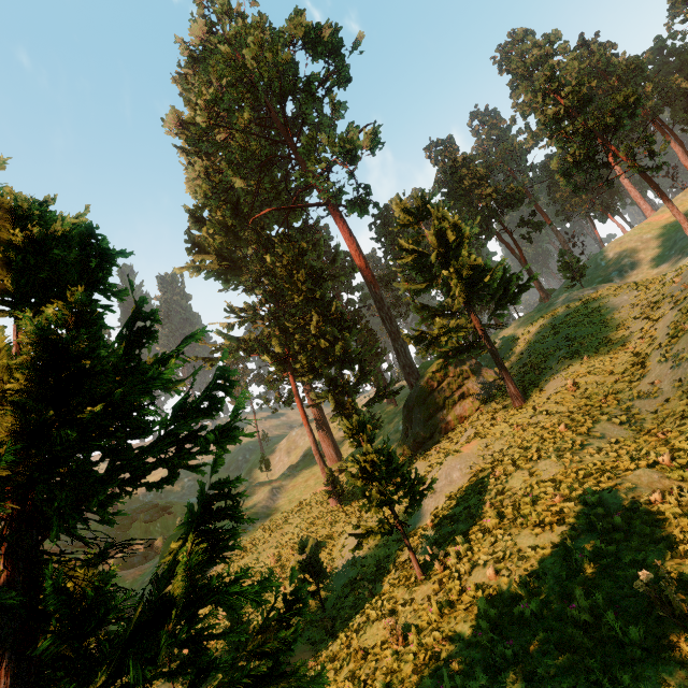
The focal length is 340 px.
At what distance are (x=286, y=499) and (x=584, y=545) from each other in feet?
114

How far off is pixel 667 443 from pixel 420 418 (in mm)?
19112

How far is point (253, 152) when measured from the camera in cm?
3794

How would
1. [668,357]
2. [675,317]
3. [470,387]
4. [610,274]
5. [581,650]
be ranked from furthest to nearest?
[610,274]
[470,387]
[675,317]
[668,357]
[581,650]

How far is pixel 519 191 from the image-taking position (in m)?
43.9

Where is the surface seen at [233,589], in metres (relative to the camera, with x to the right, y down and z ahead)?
(-0.92, 2.04, 2.86)

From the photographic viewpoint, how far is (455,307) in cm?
3344

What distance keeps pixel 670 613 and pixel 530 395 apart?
58.4 ft

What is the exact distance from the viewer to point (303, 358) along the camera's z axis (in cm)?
2911

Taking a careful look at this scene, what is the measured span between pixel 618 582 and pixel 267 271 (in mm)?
34956

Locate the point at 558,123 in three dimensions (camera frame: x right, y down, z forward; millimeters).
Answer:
(21548, -22196, 34562)

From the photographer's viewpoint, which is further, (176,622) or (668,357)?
(668,357)

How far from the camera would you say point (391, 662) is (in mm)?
9078

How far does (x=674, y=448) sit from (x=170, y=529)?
61401 millimetres

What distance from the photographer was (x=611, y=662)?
17.7 feet

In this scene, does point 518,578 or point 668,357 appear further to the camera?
point 668,357

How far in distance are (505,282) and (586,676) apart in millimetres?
20705

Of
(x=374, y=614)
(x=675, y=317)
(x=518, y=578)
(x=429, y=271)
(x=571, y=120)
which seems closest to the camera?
(x=518, y=578)

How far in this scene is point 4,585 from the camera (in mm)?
3545

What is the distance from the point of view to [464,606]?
9195 mm

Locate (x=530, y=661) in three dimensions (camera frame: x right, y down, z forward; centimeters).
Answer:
(341, 581, 630)

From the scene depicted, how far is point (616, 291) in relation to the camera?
28.6m

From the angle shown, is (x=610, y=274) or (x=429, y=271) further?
(x=610, y=274)
